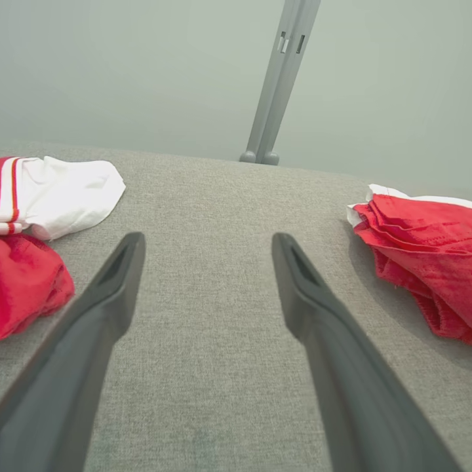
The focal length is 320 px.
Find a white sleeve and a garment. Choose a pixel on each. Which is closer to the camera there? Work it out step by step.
White sleeve: pixel (69, 192), depth ≈ 25.4 cm
Garment: pixel (450, 254), depth ≈ 21.7 cm
Compare the depths: 21.7 < 25.4
Closer: garment
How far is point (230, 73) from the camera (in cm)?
60.7
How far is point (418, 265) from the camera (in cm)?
23.1
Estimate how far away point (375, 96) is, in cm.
69.5
